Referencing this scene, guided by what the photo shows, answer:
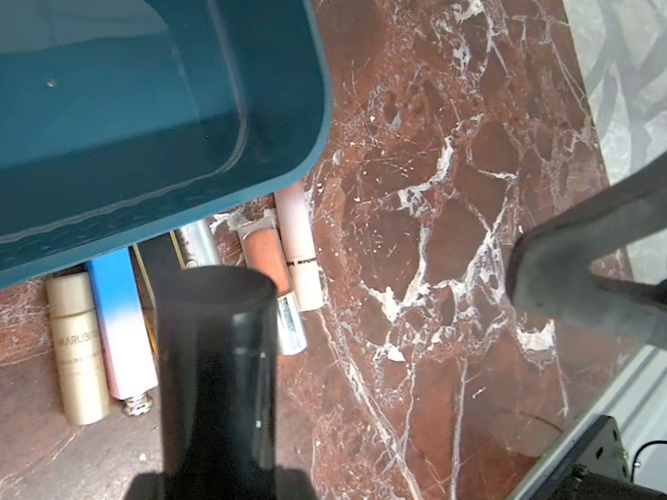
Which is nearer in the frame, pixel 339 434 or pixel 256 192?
pixel 256 192

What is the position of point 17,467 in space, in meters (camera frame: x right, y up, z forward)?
(-0.142, -0.093, 0.196)

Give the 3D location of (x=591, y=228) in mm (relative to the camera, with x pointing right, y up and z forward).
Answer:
(52, 5, 118)

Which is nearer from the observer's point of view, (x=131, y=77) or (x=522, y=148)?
(x=131, y=77)

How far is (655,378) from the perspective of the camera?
659 millimetres

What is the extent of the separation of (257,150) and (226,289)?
22.1cm

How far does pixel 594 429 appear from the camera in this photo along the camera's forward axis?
0.542 meters

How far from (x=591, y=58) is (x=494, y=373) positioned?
16.75 inches

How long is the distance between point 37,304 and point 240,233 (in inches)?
4.67

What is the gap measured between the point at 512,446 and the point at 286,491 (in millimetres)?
416

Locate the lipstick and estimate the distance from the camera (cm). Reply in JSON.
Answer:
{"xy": [218, 377], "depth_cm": 7.0}

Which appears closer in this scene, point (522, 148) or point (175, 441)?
point (175, 441)

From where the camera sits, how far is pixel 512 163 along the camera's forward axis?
0.500 meters

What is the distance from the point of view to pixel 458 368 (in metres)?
0.418

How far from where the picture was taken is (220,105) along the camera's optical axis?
279mm

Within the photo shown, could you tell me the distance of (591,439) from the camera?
0.527 meters

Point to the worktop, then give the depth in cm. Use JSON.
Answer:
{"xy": [430, 93], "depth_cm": 42.5}

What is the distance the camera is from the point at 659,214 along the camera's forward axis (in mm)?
121

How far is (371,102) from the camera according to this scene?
1.230 feet

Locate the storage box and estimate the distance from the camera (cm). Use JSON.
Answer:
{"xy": [304, 41], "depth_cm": 25.6}
